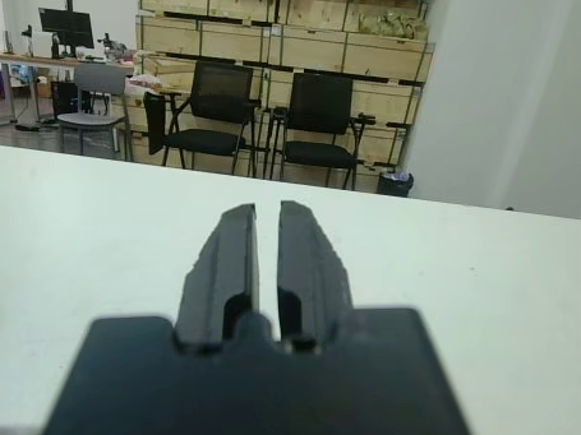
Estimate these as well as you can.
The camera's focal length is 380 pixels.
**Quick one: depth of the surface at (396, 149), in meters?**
I'd estimate 2.858 m.

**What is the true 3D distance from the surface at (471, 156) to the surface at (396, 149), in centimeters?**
Roughly 50.5 cm.

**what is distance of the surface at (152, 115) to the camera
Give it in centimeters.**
Looks like 237.3 cm.

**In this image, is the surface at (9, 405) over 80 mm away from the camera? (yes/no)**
Yes

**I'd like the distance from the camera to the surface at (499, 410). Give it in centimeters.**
Roughly 24.5 cm.

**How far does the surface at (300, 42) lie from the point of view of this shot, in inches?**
107.7 in.

